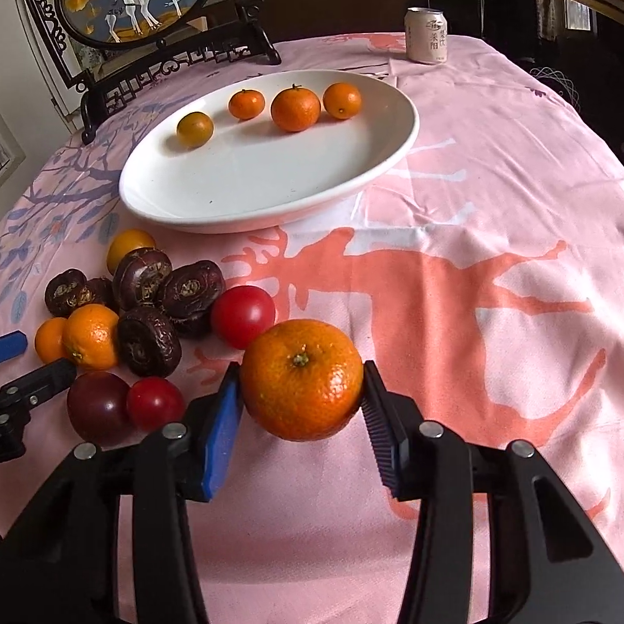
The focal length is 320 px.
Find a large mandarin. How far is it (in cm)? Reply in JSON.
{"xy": [301, 379], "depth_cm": 9.8}
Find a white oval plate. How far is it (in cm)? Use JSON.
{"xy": [375, 169], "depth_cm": 16.9}
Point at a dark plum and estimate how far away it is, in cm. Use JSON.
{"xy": [97, 406], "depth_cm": 12.3}
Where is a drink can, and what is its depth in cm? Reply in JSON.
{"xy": [426, 36], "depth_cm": 32.5}
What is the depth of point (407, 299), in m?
0.158
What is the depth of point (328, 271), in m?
0.180
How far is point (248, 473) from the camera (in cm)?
12.4
